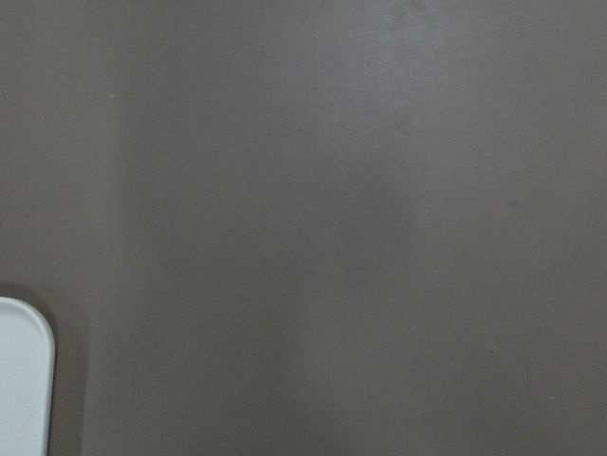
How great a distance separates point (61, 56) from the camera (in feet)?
0.97

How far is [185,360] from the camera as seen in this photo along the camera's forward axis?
0.927 ft

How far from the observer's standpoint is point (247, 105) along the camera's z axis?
0.29 metres

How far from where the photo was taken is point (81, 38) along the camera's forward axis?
29.5cm

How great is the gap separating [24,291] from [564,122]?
14.58 inches

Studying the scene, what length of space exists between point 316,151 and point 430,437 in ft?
0.65

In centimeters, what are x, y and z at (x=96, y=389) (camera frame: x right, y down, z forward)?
(-13.4, 10.5, 28.2)

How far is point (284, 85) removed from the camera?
0.29m

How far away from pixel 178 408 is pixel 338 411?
102 millimetres

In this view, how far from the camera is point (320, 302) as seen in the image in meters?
0.28

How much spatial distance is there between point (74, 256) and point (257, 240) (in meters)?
0.12

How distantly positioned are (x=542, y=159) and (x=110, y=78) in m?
0.29

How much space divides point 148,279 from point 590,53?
0.33 meters

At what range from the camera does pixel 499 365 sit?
27.9 cm

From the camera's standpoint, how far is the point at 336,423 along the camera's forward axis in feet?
0.92

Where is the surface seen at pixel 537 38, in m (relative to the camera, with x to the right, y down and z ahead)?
(0.154, -0.125, 0.290)

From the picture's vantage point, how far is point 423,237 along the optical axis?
28.4cm

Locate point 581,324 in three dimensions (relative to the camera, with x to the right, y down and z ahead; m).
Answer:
(0.177, 0.063, 0.280)
